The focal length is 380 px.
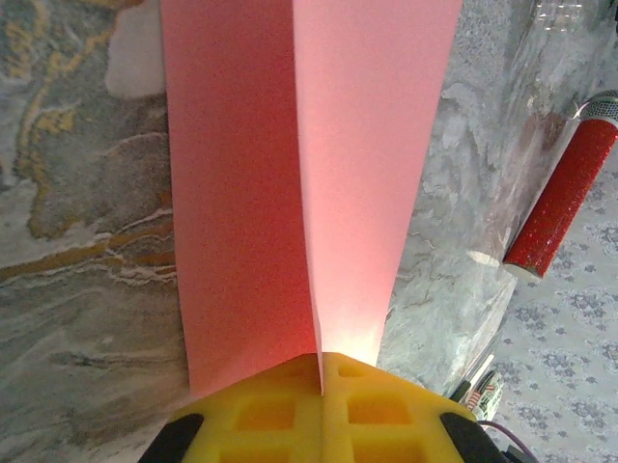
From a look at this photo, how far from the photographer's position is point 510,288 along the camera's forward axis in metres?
0.524

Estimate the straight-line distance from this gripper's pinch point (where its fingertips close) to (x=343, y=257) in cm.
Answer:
4.2

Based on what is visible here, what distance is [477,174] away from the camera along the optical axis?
213 mm

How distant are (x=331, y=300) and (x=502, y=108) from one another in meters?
0.154

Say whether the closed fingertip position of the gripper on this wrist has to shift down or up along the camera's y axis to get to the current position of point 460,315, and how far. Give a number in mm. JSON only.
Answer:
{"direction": "down", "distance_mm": 36}

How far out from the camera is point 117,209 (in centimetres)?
6.2

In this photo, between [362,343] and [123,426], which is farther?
[362,343]

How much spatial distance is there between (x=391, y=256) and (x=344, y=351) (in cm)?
4.3

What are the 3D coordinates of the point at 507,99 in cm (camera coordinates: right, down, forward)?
(10.7, -7.3, 20.7)

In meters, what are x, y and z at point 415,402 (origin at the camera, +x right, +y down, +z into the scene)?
(0.018, 0.030, 0.066)

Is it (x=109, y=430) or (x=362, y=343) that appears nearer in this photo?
(x=109, y=430)

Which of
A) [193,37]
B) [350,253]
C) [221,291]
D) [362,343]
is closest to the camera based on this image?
[193,37]

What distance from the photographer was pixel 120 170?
0.060 metres

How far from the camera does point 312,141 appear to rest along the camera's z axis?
92 mm

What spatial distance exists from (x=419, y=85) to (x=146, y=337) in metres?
0.109

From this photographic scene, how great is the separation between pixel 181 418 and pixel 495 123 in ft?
0.680

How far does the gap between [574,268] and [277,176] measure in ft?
2.181

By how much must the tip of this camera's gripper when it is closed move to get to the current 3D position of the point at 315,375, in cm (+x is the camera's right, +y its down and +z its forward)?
(-0.1, -0.6, -1.6)

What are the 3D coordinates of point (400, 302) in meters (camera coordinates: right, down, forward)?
(0.043, 0.035, 0.189)

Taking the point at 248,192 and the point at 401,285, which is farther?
the point at 401,285

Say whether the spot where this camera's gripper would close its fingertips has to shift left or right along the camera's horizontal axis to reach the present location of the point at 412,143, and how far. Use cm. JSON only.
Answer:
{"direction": "right", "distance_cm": 3.4}

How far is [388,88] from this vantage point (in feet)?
0.364

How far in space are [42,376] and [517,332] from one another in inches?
28.97

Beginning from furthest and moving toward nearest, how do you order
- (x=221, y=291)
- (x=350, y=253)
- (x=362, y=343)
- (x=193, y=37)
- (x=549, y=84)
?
(x=549, y=84), (x=362, y=343), (x=350, y=253), (x=221, y=291), (x=193, y=37)

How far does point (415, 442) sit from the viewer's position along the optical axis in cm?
5.8

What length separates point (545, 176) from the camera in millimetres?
406

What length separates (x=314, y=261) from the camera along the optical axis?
0.361 feet
